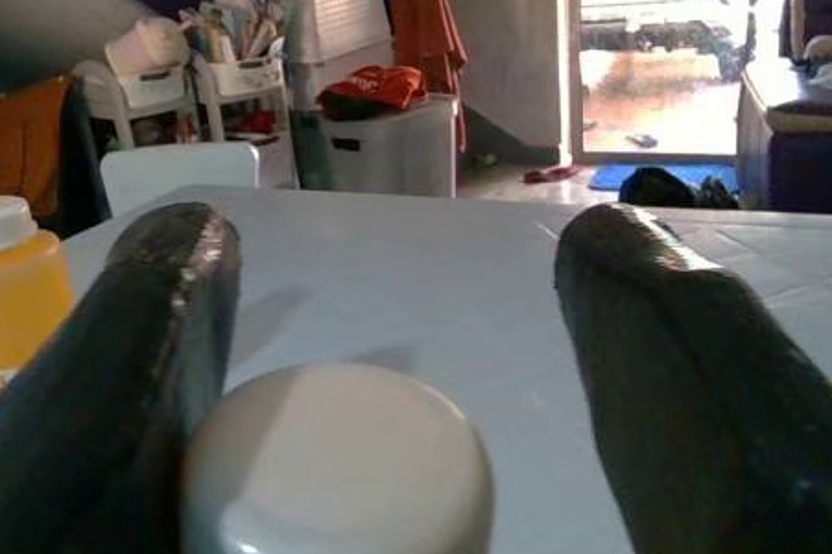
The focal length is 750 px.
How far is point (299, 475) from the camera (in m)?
0.066
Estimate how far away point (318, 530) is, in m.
0.061
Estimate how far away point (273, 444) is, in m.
0.069
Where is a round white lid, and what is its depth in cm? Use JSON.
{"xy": [336, 503], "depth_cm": 6.3}
